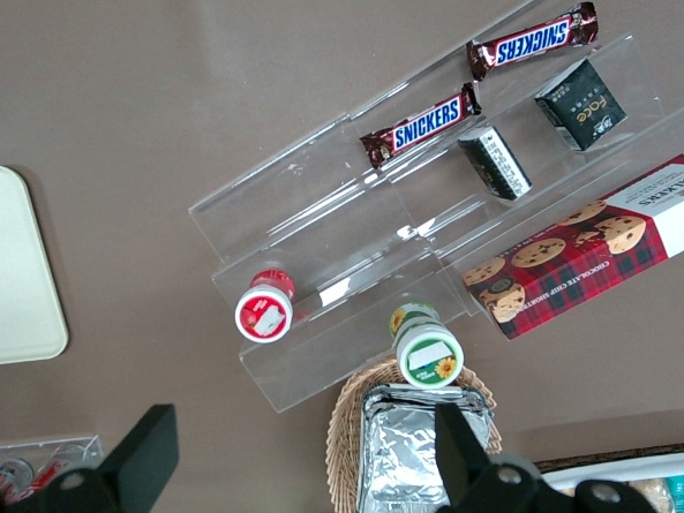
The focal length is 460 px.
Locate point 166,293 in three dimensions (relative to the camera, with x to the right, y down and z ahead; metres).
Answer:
(-0.228, 0.048, 0.596)

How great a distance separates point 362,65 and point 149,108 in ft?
0.843

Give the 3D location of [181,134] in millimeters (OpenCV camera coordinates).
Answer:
(-192, -147, 547)

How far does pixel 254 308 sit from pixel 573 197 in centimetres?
41.8

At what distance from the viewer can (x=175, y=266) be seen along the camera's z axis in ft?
1.927

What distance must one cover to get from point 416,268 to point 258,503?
1.501 ft

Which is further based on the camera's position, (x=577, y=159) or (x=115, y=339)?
(x=115, y=339)

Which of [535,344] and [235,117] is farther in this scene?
[535,344]

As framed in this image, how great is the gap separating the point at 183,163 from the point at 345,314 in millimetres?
268

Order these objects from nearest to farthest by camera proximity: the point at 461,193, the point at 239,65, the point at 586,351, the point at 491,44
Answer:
the point at 491,44
the point at 239,65
the point at 461,193
the point at 586,351

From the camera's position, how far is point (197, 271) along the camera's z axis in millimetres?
590

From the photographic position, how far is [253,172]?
557 millimetres

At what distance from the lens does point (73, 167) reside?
0.553m

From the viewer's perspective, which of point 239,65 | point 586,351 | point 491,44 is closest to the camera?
point 491,44

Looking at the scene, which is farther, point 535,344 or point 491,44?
point 535,344

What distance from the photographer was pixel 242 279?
1.796 ft

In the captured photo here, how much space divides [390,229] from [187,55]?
31.6cm

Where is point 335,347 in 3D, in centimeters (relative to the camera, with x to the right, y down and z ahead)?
(-0.8, 10.1, 50.6)

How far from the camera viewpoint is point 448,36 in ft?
1.744

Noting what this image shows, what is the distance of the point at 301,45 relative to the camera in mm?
529

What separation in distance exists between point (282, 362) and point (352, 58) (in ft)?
1.180

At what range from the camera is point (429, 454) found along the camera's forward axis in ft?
1.861

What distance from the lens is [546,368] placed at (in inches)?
24.91
